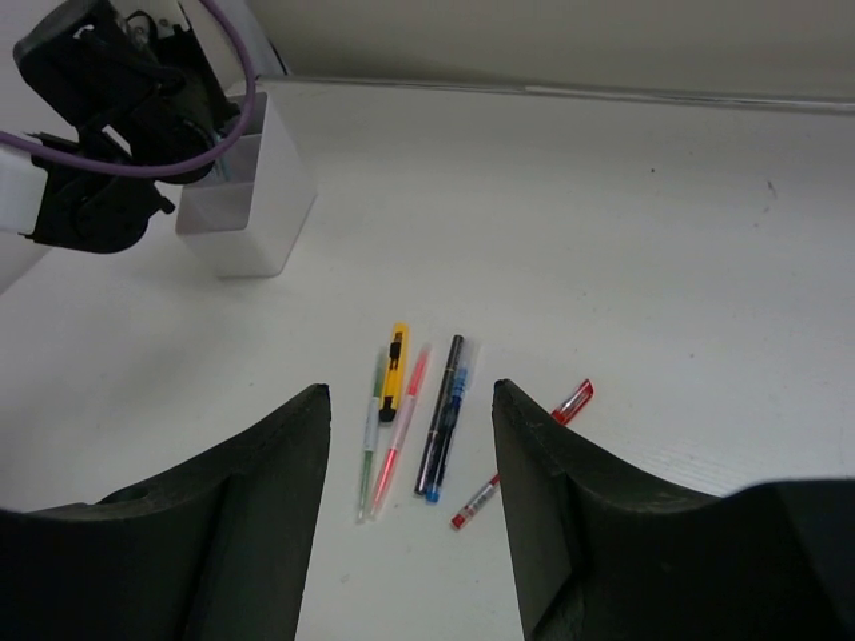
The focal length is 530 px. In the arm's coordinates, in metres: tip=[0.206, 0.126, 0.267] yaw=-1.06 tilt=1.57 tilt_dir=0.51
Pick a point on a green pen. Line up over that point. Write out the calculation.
Green pen: pixel (372, 423)
Where the gripper would land: (517, 599)
Error right in the image ≈ -0.102 m
Error up in the image ≈ 0.136 m
Image right, in the arm's axes = (cos(yaw), sin(yaw)) = (cos(-1.06), sin(-1.06)) = (0.489, -0.872)
Image up, in the arm's axes = (-sin(yaw), cos(yaw)) = (0.872, 0.489)
Move = error right × image right + error up × image up = -0.102 × (0.489, -0.872) + 0.136 × (0.872, 0.489) = (0.069, 0.155) m
Target = tip + move = (0.206, 0.126) + (0.069, 0.155) = (0.275, 0.281) m
Length of the move = √(0.069² + 0.155²) = 0.170 m
Already lined up (within 0.02 m)? 0.170 ≥ 0.02, so no
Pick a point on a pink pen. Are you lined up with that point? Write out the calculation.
Pink pen: pixel (408, 406)
Where the gripper would land: (517, 599)
Error right in the image ≈ -0.073 m
Error up in the image ≈ 0.148 m
Image right, in the arm's axes = (cos(yaw), sin(yaw)) = (cos(-1.06), sin(-1.06)) = (0.489, -0.872)
Image up, in the arm's axes = (-sin(yaw), cos(yaw)) = (0.872, 0.489)
Move = error right × image right + error up × image up = -0.073 × (0.489, -0.872) + 0.148 × (0.872, 0.489) = (0.093, 0.136) m
Target = tip + move = (0.206, 0.126) + (0.093, 0.136) = (0.299, 0.262) m
Length of the move = √(0.093² + 0.136²) = 0.165 m
Lined up (within 0.02 m)? 0.165 ≥ 0.02, so no
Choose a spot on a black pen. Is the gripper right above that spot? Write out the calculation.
Black pen: pixel (452, 361)
Where the gripper would land: (517, 599)
Error right in the image ≈ -0.033 m
Error up in the image ≈ 0.185 m
Image right, in the arm's axes = (cos(yaw), sin(yaw)) = (cos(-1.06), sin(-1.06)) = (0.489, -0.872)
Image up, in the arm's axes = (-sin(yaw), cos(yaw)) = (0.872, 0.489)
Move = error right × image right + error up × image up = -0.033 × (0.489, -0.872) + 0.185 × (0.872, 0.489) = (0.145, 0.119) m
Target = tip + move = (0.206, 0.126) + (0.145, 0.119) = (0.351, 0.245) m
Length of the move = √(0.145² + 0.119²) = 0.188 m
Lined up (within 0.02 m)? 0.188 ≥ 0.02, so no
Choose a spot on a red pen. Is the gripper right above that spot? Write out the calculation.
Red pen: pixel (583, 393)
Where the gripper would land: (517, 599)
Error right in the image ≈ 0.067 m
Error up in the image ≈ 0.139 m
Image right, in the arm's axes = (cos(yaw), sin(yaw)) = (cos(-1.06), sin(-1.06)) = (0.489, -0.872)
Image up, in the arm's axes = (-sin(yaw), cos(yaw)) = (0.872, 0.489)
Move = error right × image right + error up × image up = 0.067 × (0.489, -0.872) + 0.139 × (0.872, 0.489) = (0.154, 0.010) m
Target = tip + move = (0.206, 0.126) + (0.154, 0.010) = (0.360, 0.136) m
Length of the move = √(0.154² + 0.010²) = 0.154 m
Lined up (within 0.02 m)? 0.154 ≥ 0.02, so no
